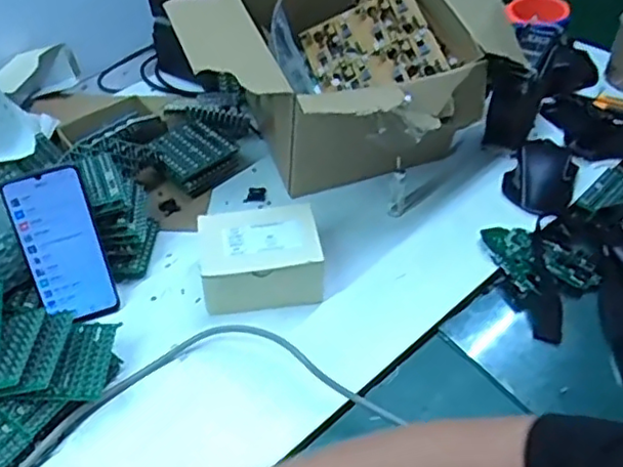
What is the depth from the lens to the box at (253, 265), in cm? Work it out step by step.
Edges: (199, 266), (323, 251)
Real size across the view ≈ 12.9 cm
Size in pixels = √((323 - 199)² + (266 - 251)²) = 125 px
Focal length ≈ 660 px
Depth = focal length × real size / size in pixels = 660 × 12.9 / 125 = 68.1 cm
